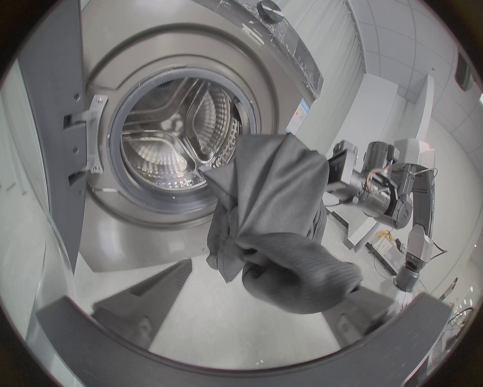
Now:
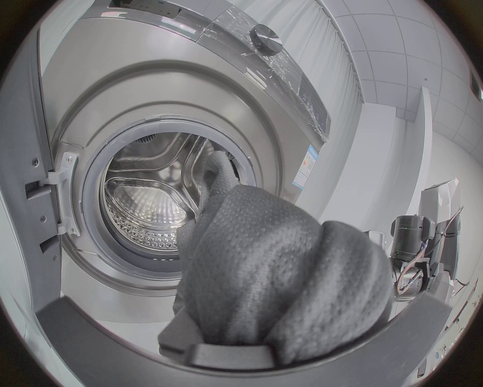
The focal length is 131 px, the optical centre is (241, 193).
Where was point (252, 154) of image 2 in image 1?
[253, 100]
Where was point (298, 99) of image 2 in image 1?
[294, 59]
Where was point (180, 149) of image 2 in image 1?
[181, 102]
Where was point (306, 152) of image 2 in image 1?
[298, 104]
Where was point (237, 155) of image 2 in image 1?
[242, 98]
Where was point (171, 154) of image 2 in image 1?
[174, 106]
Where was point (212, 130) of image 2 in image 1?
[223, 77]
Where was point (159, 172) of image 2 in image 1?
[161, 124]
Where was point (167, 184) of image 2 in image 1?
[170, 134]
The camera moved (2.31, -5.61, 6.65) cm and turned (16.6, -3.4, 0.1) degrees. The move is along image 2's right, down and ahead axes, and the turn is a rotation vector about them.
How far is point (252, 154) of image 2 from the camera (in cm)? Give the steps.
Match in image 1: (253, 100)
Lens distortion: too large to triangulate
Depth ≈ 24.2 cm
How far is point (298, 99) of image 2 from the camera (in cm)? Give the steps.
Match in image 1: (294, 59)
Lens distortion: too large to triangulate
Depth ≈ 21.7 cm
